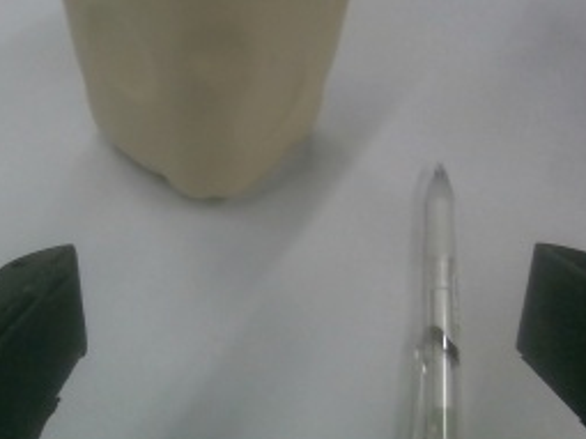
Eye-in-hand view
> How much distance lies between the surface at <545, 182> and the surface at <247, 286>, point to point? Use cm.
15.4 cm
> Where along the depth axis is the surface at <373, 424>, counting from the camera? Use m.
0.165 m
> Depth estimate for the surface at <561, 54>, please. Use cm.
31.4 cm
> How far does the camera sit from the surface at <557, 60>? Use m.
0.309 m
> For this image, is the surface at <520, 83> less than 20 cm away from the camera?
No
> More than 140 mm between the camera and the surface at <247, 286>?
Yes
